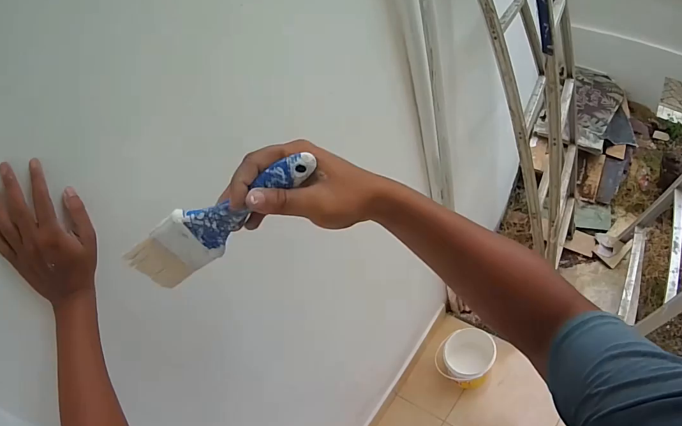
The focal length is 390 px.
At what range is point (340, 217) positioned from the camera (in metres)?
0.316

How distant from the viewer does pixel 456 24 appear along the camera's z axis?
0.919m

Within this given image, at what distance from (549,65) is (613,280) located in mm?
1214

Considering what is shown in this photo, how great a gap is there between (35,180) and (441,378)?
141.8 cm

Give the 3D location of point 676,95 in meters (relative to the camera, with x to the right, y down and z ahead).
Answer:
(3.584, -1.294, 2.912)

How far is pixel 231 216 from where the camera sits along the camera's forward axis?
1.075 feet

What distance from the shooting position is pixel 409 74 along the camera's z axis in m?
0.794

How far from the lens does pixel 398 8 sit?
681mm

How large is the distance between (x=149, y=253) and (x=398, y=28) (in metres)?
0.630

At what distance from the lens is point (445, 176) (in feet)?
3.414

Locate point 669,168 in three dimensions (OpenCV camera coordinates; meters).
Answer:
(1.643, -0.236, 1.453)

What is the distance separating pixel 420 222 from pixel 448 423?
51.75 inches

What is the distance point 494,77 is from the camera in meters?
1.306

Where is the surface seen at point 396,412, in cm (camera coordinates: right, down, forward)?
(20.8, 75.5, 134.0)

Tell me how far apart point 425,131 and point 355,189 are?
63.6cm

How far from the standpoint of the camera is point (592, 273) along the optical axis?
156.3cm

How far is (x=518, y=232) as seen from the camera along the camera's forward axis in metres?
1.865
